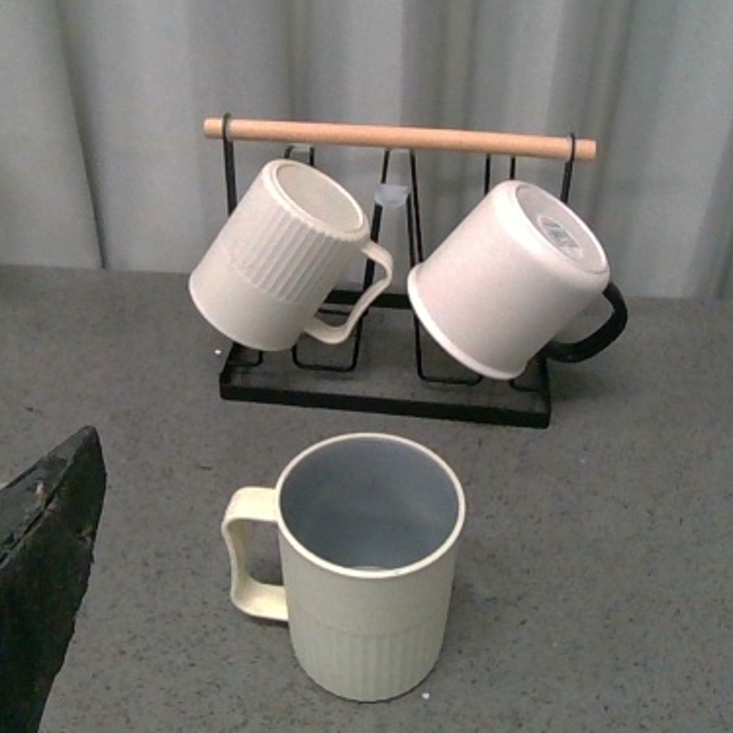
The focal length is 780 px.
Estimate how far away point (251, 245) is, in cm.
46.3
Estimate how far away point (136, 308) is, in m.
0.639
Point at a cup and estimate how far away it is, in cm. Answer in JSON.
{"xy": [369, 508], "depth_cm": 40.0}
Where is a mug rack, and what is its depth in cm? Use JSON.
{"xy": [390, 369], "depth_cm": 57.1}
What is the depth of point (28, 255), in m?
0.696
